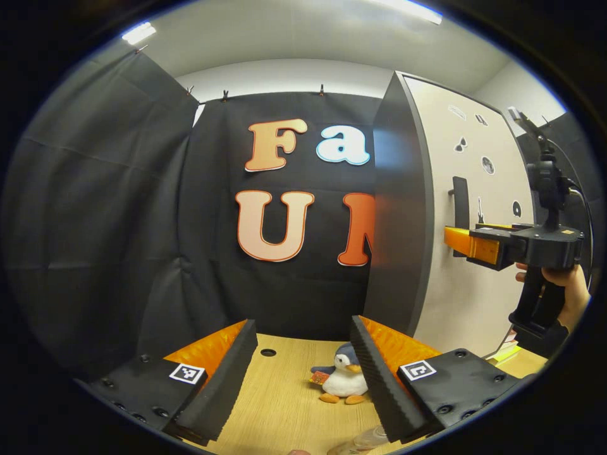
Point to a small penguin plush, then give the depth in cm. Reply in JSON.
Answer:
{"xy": [343, 378], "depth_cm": 34.9}

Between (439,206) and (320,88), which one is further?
(320,88)

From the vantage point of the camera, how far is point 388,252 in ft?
1.54

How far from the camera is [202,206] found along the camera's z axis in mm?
798

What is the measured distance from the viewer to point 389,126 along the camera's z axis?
45.6cm

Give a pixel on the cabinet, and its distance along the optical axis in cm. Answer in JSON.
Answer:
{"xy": [395, 209], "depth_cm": 44.3}

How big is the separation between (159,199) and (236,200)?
0.34m

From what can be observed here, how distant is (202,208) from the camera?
0.80 m

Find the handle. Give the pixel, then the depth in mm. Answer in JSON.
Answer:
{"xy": [457, 212], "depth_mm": 248}

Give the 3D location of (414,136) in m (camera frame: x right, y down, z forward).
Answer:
(0.217, -0.203, 0.314)

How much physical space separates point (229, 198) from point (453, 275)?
0.83 meters

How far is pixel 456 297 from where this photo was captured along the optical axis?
26.5 cm

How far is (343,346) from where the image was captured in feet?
1.27

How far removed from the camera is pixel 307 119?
2.725 feet

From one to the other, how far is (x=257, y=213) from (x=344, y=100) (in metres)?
0.79

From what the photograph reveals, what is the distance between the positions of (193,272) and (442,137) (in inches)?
38.73

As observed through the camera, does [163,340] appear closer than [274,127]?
Yes

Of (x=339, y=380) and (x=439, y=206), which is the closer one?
(x=439, y=206)

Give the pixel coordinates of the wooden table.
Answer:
[281,404]

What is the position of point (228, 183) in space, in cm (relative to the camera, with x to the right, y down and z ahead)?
(-32.8, -22.0, 82.5)

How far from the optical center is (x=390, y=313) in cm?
38.2
